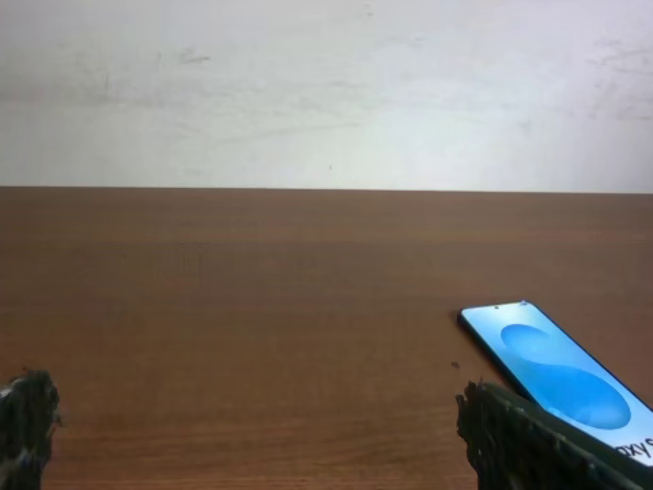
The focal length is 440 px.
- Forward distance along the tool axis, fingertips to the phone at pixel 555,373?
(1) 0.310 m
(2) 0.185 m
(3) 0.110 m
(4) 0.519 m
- (2)
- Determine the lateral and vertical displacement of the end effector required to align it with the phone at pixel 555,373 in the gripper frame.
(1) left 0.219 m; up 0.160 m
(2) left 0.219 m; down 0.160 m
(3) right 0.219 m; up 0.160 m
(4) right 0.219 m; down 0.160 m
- (4)
